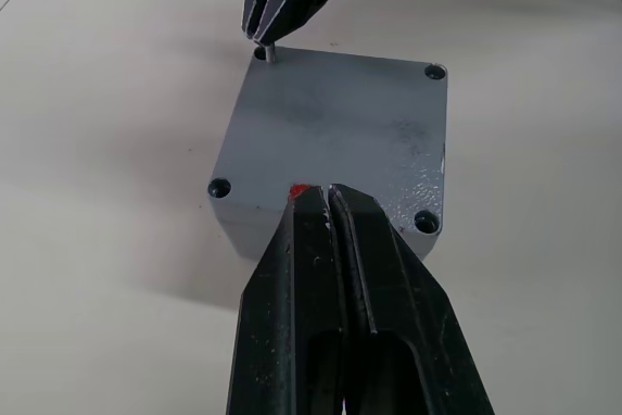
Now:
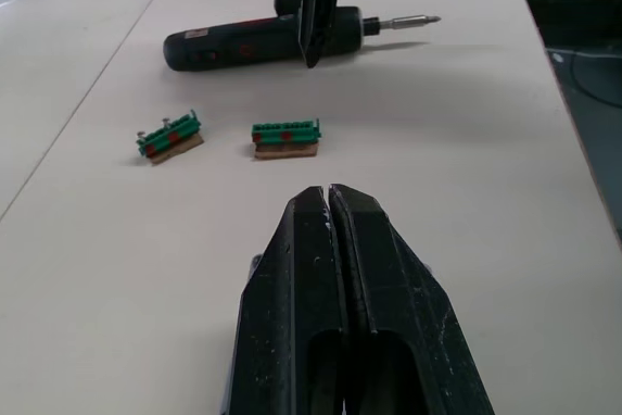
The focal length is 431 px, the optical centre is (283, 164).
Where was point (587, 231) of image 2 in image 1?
[613, 88]
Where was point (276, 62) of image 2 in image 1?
out of view
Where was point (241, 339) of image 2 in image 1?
on the gripper
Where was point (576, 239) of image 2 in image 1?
[599, 94]
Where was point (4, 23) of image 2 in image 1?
out of view
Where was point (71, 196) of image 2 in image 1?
[64, 8]
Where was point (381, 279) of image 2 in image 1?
on the gripper
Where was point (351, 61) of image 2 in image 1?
out of view
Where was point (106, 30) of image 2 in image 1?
out of view
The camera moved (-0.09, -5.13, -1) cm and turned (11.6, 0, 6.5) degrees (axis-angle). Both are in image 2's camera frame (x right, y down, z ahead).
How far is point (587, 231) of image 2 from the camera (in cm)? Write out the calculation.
Same point in image 1: (613, 88)
Lens distortion: small
With the camera's turn undone = (613, 88) rotated by (-11.6, 0, -6.5) degrees = (600, 140)
Shift in y = 140 - 231 = -91 px
Pixels from centre = 140 - 164 = -24 px
Depth = (focal length * move down - pixels from centre * move ahead) / shift = (431 * (-5.13) - (-24) * (-1)) / (-91) = (-2211.03 - 24) / (-91) = -2235.03 / (-91) = 24.6 cm
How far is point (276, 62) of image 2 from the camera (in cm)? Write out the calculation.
Same point in image 1: out of view, so can't triangulate
Depth ~ 38.1 cm
